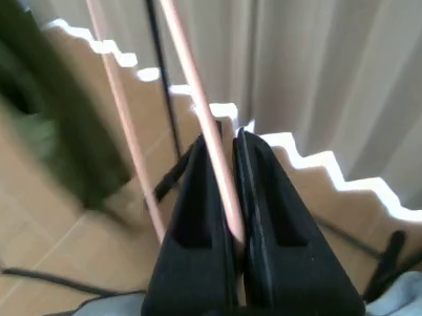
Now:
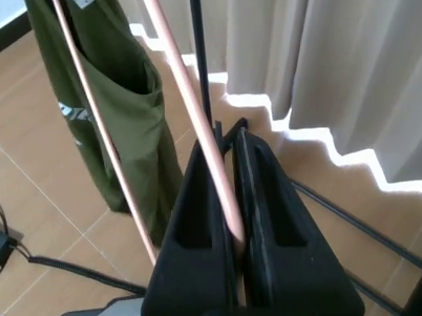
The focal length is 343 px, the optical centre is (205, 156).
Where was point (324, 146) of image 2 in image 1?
[285, 151]
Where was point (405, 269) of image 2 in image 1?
[362, 259]
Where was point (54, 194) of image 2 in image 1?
[26, 207]
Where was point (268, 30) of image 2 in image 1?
[223, 43]
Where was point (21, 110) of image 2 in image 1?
out of view
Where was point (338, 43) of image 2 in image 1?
[285, 53]
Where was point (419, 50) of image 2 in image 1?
[353, 58]
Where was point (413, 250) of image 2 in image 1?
[368, 243]
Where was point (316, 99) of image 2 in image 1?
[272, 105]
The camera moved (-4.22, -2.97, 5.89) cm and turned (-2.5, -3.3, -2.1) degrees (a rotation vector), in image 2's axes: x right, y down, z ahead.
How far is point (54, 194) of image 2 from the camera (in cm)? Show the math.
Same point in image 1: (26, 207)
Lens distortion: small
Without the rotation = (26, 207) rotated by (2.5, 3.3, 2.1) degrees = (50, 185)
Disparity in y = 185 - 194 = -9 px, too small to triangulate
Depth: about 123.5 cm
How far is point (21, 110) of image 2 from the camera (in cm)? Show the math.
Same point in image 1: out of view, so can't triangulate
Depth: about 143.9 cm
